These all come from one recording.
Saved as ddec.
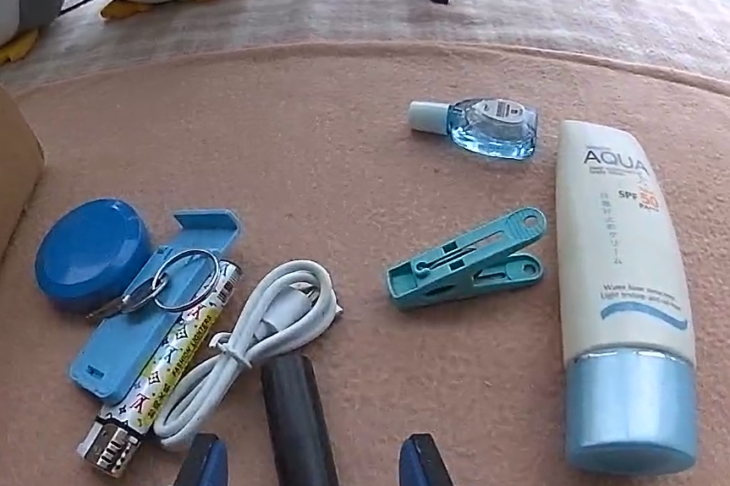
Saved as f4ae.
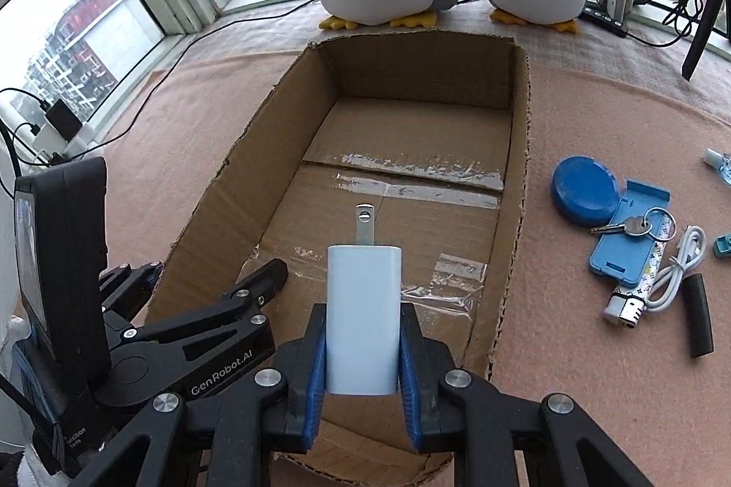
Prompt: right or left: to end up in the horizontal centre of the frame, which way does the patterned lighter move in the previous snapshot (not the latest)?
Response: right

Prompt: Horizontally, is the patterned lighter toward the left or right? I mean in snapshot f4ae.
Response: right

